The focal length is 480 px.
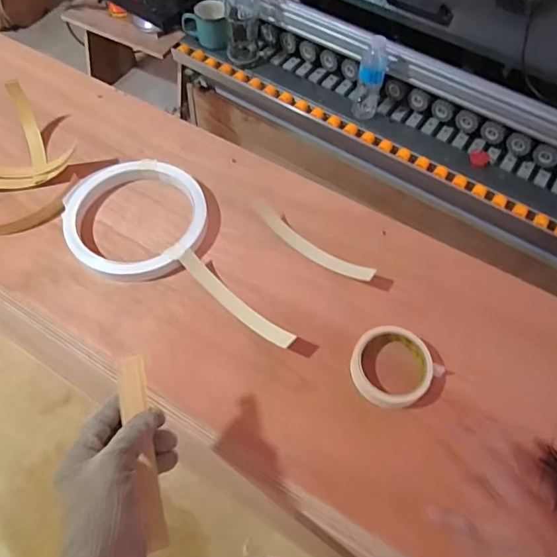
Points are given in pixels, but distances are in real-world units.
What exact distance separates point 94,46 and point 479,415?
221.7 cm

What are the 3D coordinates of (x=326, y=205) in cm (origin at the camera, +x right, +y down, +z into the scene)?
(7.4, -11.1, 71.9)

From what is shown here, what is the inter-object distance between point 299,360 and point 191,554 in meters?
0.984

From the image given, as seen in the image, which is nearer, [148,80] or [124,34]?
[124,34]

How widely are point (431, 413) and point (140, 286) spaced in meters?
0.405

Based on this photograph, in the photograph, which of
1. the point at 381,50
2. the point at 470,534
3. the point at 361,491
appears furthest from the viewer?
the point at 381,50

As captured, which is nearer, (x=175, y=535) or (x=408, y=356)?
(x=408, y=356)

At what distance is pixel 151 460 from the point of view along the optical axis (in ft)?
1.440

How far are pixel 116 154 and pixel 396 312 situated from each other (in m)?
0.503

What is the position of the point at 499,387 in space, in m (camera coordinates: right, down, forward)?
(0.272, 0.133, 0.585)

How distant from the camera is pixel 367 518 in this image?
51.3 cm

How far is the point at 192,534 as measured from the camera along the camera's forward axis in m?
1.326

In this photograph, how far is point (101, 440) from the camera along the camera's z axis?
1.384 feet

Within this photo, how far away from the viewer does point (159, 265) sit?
2.159 feet

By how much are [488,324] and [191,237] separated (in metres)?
0.412

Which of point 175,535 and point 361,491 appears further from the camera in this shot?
point 175,535

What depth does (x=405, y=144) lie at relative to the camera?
3.630 feet

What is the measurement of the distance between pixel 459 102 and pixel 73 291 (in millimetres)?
881

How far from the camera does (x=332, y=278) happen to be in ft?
2.143

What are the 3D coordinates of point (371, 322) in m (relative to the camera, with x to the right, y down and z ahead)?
(0.123, 0.058, 0.631)

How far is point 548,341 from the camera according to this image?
1.990 ft

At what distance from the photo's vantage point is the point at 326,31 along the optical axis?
108.9cm

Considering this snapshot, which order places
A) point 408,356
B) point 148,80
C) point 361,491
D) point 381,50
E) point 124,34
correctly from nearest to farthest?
1. point 361,491
2. point 408,356
3. point 381,50
4. point 124,34
5. point 148,80
